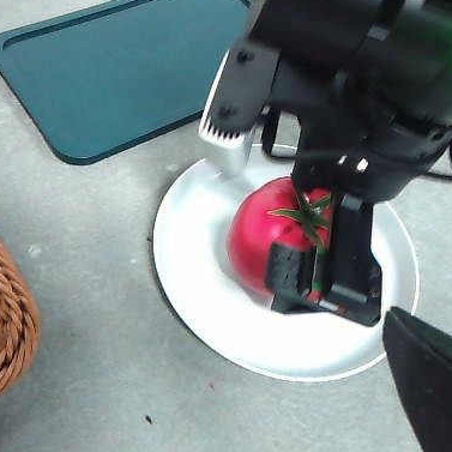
(1) Seen from the wrist camera, if the tomato located at (260, 224) were carried over to a box held by the gripper, which way would the tomato located at (260, 224) move, left or right?
Solution: Left.
(2) In a per-half count of items, which half's total, left or right, does the dark green tray located at (110, 74) not add to?
Solution: Right.
